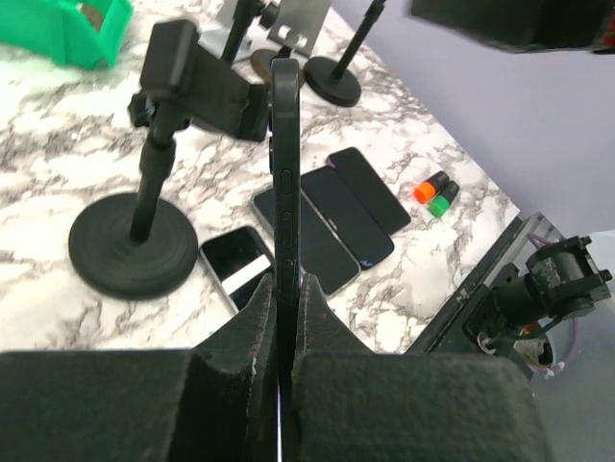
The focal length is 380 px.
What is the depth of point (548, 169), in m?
0.714
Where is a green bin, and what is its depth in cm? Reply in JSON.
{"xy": [75, 33], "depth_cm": 39.4}
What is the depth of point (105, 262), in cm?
32.3
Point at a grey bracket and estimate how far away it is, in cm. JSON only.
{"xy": [300, 21], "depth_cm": 54.7}
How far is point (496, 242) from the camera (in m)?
0.650
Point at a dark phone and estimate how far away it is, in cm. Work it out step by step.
Position in the image: (368, 243)
Endpoints: (312, 170), (381, 259)
Span in the image = √((381 - 312)² + (259 - 170)²) = 113 px
Physical span ≈ 15.0 cm
Depth = focal length · physical span / span in the image = 380 · 15.0 / 113 = 50.4 cm
